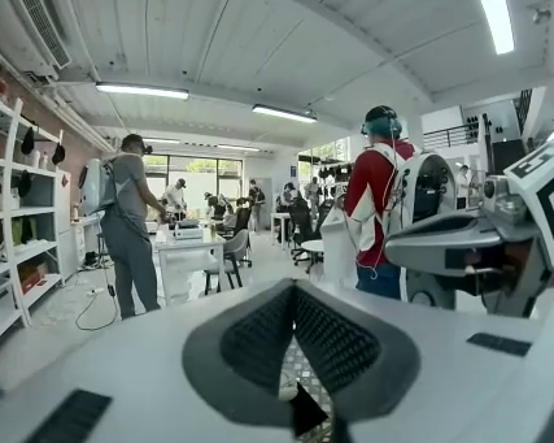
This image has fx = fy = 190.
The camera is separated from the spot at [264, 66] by 6.7 ft.
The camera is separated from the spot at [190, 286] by 8.3 ft.
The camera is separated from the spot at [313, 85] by 8.0 ft.
